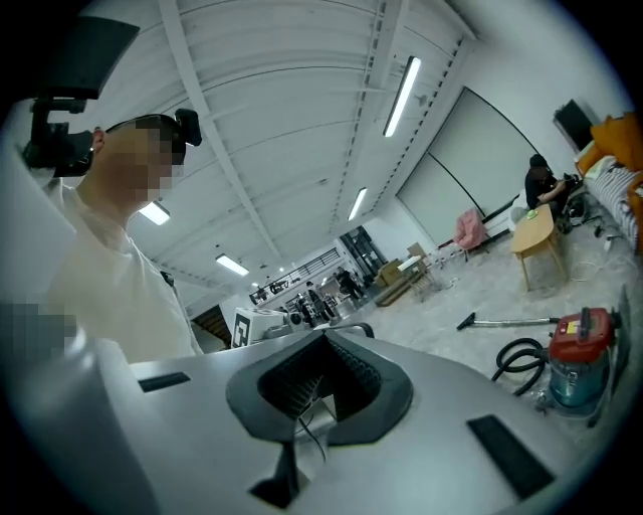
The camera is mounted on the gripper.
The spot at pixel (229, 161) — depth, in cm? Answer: About 125.7 cm from the camera.
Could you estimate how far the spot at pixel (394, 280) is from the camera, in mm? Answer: That's 5003 mm.
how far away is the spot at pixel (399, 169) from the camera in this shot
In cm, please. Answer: Somewhere near 358.6 cm.
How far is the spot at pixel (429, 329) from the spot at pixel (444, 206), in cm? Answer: I get 322.9 cm.
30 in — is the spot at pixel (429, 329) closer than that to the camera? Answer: no
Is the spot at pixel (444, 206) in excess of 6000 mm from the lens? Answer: no
